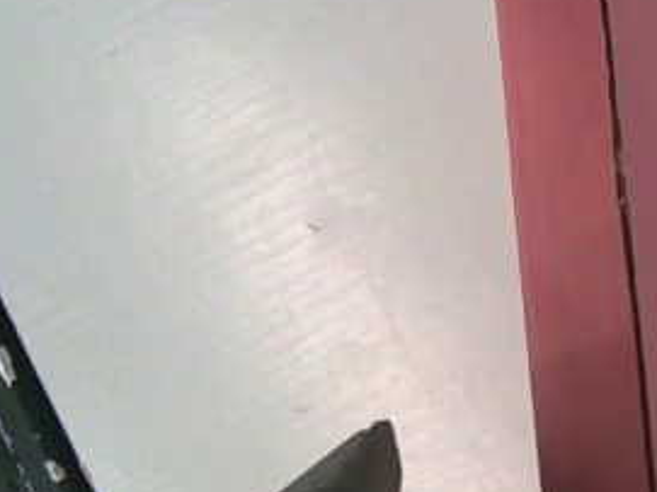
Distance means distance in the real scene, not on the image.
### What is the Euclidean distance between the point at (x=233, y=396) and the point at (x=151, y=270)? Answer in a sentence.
Measured point to point, the point at (x=233, y=396) and the point at (x=151, y=270) are 0.036 m apart.

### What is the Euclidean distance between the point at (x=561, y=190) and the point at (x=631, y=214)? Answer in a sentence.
Measured point to point, the point at (x=561, y=190) and the point at (x=631, y=214) are 0.011 m apart.

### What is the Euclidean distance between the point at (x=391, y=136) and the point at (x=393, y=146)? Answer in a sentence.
Measured point to point, the point at (x=391, y=136) and the point at (x=393, y=146) are 0.002 m apart.

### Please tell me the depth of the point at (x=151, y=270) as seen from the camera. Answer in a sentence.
The range from the camera to the point at (x=151, y=270) is 0.270 m.

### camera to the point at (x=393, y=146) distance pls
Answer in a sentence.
From the lens, the point at (x=393, y=146) is about 0.245 m away.

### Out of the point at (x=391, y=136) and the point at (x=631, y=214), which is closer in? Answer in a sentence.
Between the point at (x=391, y=136) and the point at (x=631, y=214), the one that comes first in depth is the point at (x=631, y=214).

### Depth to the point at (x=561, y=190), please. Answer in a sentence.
Relative to the camera, the point at (x=561, y=190) sits at a depth of 0.137 m.

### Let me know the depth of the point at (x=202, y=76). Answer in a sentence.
The point at (x=202, y=76) lies at roughly 0.264 m from the camera.

